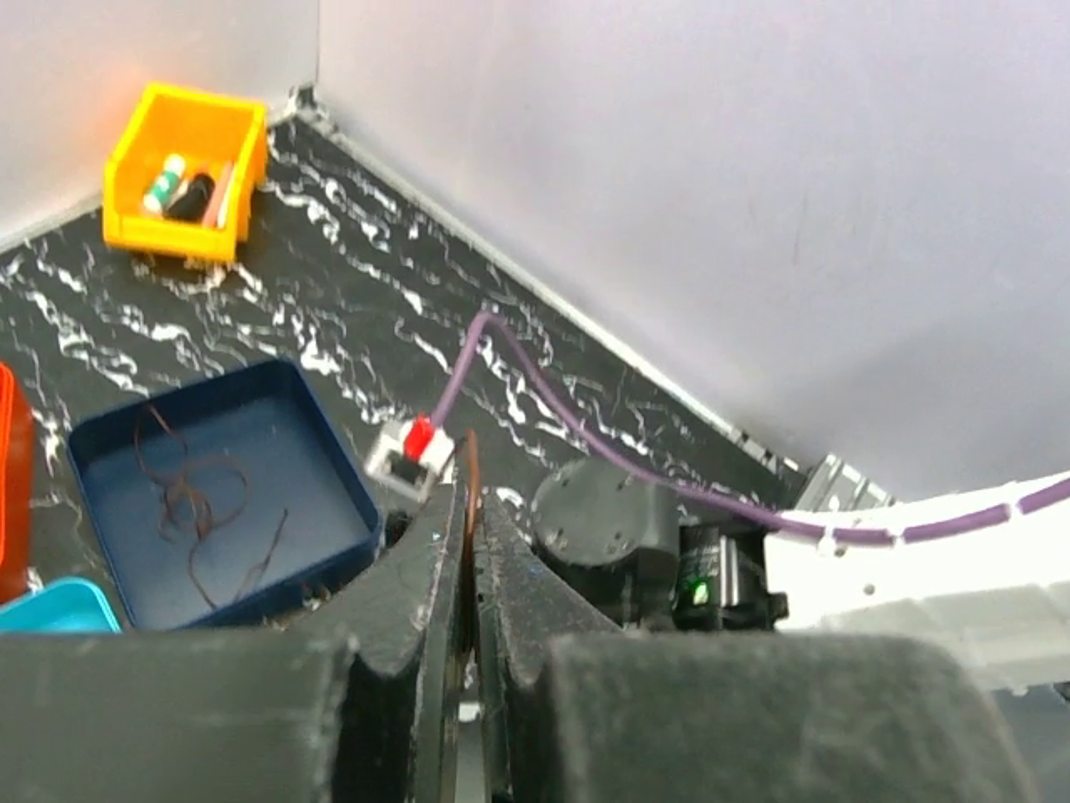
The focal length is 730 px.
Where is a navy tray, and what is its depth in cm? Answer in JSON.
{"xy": [248, 417], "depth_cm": 62.8}
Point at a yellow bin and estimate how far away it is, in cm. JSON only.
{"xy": [193, 124], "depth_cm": 75.4}
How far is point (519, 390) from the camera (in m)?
0.708
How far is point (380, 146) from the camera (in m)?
0.886
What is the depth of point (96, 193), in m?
0.738
